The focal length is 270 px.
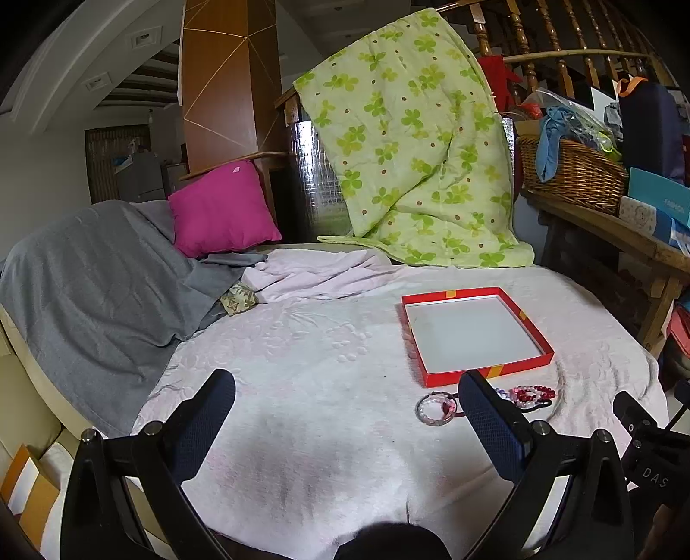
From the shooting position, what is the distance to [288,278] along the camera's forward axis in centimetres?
77.9

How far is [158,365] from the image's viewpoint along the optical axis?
517 millimetres

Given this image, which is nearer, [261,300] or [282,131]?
[261,300]

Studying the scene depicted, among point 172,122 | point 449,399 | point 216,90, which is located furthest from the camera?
point 172,122

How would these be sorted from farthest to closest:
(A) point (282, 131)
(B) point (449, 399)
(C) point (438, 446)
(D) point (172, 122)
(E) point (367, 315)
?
(D) point (172, 122) → (A) point (282, 131) → (E) point (367, 315) → (B) point (449, 399) → (C) point (438, 446)

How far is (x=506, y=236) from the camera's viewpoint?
934 millimetres

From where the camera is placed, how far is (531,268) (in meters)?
0.756

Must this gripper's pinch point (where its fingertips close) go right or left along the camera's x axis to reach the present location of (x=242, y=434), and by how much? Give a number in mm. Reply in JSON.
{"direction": "left", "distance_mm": 162}

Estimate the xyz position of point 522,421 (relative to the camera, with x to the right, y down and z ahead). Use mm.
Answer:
(58, 41, 65)

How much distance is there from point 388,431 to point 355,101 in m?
1.162

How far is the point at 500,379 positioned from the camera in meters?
0.383

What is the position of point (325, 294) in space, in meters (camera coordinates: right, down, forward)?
(-0.055, -0.002, 0.759)

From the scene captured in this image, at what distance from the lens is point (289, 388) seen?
0.438 meters

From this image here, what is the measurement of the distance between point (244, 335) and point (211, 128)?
0.915 metres

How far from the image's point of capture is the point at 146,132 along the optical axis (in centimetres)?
294.7

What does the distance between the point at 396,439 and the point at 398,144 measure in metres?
1.005

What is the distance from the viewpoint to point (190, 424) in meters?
0.066

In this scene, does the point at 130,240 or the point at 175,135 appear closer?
the point at 130,240

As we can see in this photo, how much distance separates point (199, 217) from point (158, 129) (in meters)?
4.509

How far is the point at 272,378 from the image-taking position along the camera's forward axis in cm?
46.6

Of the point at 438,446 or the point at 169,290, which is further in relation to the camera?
the point at 169,290

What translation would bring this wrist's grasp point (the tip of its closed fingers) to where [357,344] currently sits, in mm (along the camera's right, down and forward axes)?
(26, 64, 399)

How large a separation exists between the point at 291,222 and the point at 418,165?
0.635m

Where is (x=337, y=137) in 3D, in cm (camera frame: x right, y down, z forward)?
(-3.3, -66.7, 97.4)

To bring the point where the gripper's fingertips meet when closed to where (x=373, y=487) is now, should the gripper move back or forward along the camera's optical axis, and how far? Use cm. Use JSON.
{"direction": "forward", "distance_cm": 13.7}

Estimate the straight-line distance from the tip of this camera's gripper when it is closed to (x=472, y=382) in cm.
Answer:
6.3

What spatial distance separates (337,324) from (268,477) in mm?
372
